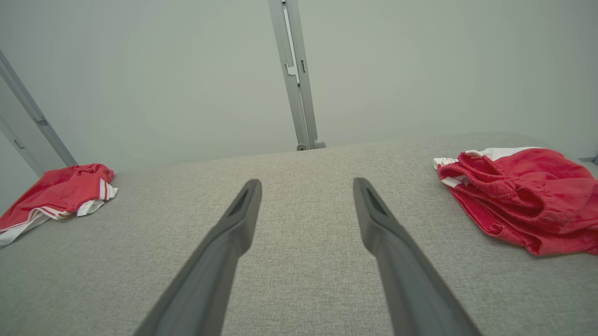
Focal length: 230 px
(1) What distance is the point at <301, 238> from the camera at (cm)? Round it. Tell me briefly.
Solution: Roughly 26cm from the viewpoint.
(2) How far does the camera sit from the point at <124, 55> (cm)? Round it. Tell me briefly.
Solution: Depth: 63cm.
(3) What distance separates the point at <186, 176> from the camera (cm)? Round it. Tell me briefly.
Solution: Estimated at 46cm.
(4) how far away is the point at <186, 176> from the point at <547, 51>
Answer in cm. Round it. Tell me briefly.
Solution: That's roughly 85cm.
